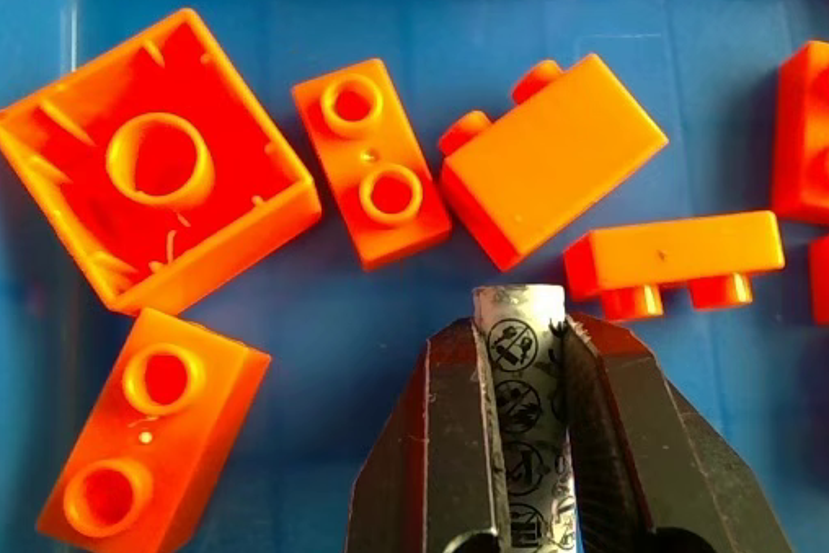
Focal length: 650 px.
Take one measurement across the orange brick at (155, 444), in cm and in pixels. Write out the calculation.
Actual size ≈ 2.0 cm
Endpoints: (90, 415), (220, 473)
Apparent size = √((220 - 90)² + (473 - 415)²) = 142 px
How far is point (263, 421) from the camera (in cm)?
10.1
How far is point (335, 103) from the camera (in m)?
0.102
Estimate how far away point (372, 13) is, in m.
0.116
